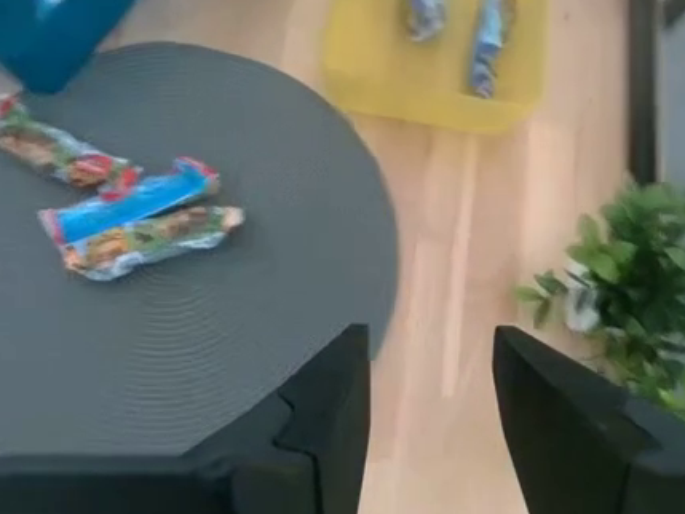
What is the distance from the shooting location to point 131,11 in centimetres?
48.1

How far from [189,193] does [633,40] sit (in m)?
0.457

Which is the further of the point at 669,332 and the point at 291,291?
the point at 291,291

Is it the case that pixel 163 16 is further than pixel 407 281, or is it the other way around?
pixel 163 16

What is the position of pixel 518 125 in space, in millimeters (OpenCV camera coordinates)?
(166, -124, 478)

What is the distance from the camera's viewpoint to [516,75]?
1.546 ft

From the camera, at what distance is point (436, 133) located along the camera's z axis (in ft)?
1.548

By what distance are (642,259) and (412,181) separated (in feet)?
0.659

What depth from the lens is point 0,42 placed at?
0.463 m

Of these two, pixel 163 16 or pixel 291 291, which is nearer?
pixel 291 291

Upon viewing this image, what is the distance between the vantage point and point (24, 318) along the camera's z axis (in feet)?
1.354

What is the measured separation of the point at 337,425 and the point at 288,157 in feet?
1.312

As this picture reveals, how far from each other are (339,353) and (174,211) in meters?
0.368

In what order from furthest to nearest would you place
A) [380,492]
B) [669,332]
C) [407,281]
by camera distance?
[407,281] → [380,492] → [669,332]

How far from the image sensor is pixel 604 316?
35.9 centimetres

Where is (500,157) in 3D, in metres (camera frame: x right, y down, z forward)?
(0.147, -0.092, 0.471)

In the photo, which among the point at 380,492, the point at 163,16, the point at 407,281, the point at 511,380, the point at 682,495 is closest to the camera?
the point at 682,495

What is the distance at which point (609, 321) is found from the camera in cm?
35.6

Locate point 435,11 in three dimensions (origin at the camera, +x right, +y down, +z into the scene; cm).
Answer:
(8.6, -22.6, 47.4)

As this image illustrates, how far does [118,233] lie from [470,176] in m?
0.298

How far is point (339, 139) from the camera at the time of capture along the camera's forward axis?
46.4 centimetres

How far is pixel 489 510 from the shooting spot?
0.400m

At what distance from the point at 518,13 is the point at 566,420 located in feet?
1.663
